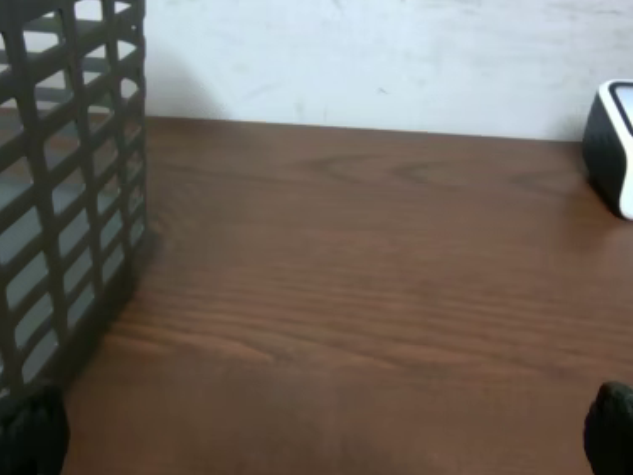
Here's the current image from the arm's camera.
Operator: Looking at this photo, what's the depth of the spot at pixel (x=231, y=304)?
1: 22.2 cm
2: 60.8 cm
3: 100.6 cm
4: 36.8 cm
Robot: 4: 36.8 cm
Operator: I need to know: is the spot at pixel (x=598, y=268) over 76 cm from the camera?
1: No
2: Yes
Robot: 1: No
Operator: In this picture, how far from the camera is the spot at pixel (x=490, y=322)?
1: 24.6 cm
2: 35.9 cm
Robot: 2: 35.9 cm
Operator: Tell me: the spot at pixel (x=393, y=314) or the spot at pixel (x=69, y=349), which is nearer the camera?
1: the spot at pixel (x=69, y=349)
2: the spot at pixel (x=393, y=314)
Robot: 1: the spot at pixel (x=69, y=349)
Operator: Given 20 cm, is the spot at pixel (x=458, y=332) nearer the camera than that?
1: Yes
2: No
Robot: 2: No
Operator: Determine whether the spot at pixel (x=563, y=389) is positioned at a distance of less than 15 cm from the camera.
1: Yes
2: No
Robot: 2: No
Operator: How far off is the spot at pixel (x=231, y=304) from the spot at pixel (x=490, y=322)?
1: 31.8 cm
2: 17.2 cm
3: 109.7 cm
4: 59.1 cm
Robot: 2: 17.2 cm
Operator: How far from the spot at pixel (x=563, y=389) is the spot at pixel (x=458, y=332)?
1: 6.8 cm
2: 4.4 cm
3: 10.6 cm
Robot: 1: 6.8 cm
